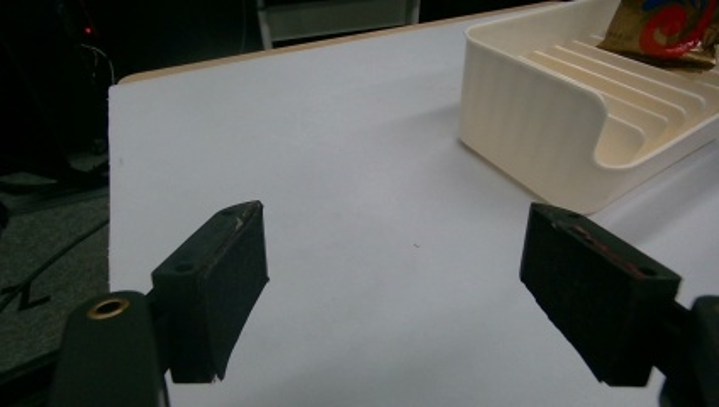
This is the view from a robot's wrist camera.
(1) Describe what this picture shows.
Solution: Two dark gripper fingers are open above a white table, with a cream plastic tray holding a shiny gold, red and blue wrapper at the upper right.
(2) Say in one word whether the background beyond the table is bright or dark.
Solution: Dark
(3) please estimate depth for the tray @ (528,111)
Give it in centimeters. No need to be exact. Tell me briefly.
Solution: Maybe 25 cm.
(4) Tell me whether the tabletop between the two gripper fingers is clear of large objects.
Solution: Yes, there is only bare tabletop between the fingers.
